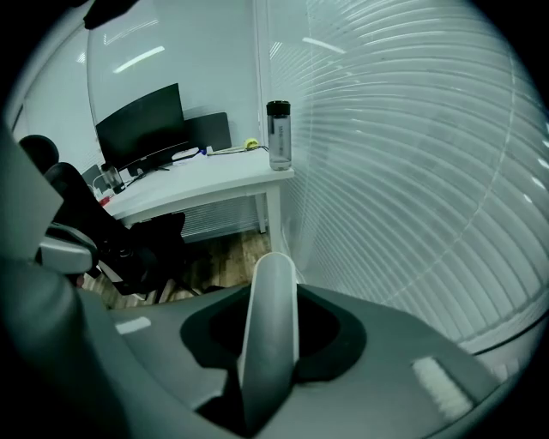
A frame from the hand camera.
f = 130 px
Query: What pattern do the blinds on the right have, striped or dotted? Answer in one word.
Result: Striped
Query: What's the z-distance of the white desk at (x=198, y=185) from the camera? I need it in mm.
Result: Roughly 366 millimetres
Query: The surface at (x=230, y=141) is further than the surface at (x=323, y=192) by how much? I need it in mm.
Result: Roughly 372 millimetres
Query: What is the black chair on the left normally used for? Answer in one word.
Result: Sitting
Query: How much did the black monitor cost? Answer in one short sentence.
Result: I can't tell the monitor's price from the photo.
